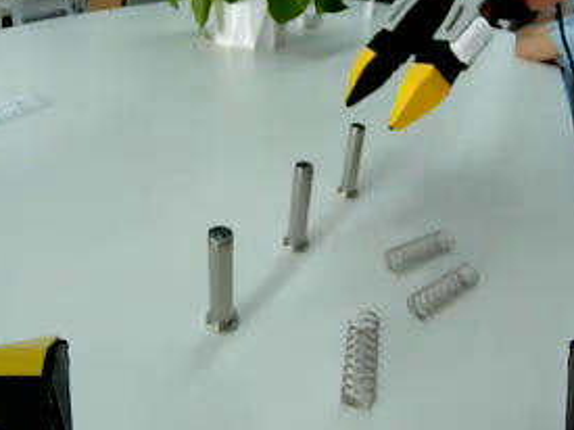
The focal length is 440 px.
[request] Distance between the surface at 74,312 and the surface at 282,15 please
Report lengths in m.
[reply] about 0.587 m
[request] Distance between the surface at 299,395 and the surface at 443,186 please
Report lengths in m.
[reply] about 0.244 m
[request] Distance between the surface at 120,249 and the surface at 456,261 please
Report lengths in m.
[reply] about 0.219 m
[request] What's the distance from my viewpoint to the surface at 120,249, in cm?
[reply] about 26.5 cm
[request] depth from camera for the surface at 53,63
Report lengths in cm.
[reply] about 59.8 cm
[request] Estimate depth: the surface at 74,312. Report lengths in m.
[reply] about 0.217 m
